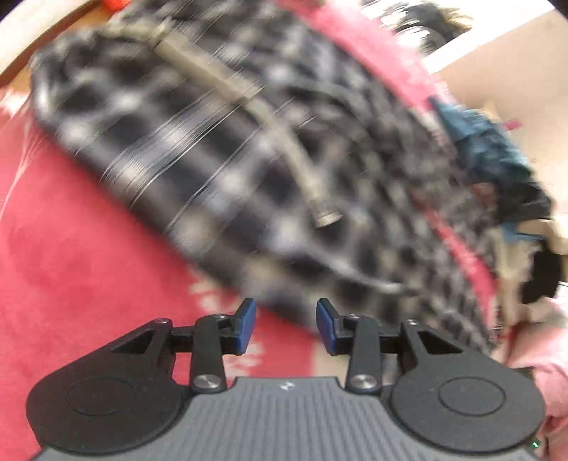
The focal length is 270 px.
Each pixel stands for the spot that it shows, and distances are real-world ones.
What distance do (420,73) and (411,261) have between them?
66.5 centimetres

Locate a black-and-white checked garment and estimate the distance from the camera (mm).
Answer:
(220, 149), 210 mm

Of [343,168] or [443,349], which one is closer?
[443,349]

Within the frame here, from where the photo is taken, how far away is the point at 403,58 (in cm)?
57.1

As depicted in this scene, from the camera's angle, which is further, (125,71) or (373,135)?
(373,135)

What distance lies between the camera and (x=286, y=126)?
0.251m

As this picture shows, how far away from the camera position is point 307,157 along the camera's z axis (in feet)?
0.838

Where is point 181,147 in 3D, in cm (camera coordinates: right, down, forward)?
(-8.4, -7.5, 18.9)

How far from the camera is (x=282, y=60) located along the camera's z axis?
273 mm

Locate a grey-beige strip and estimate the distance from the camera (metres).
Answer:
[284, 141], 0.246 metres

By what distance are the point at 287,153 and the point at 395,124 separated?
0.250m

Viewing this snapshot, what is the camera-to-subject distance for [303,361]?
21.6 centimetres

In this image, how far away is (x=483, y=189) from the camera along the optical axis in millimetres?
620

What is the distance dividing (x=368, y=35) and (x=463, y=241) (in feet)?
1.754

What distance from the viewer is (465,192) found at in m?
0.521

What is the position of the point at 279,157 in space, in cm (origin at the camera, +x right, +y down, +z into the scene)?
(-0.7, -8.0, 24.0)

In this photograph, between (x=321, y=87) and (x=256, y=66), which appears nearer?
(x=256, y=66)

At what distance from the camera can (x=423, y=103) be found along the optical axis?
52.9 centimetres

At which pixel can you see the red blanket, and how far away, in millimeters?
[71,255], 137 millimeters
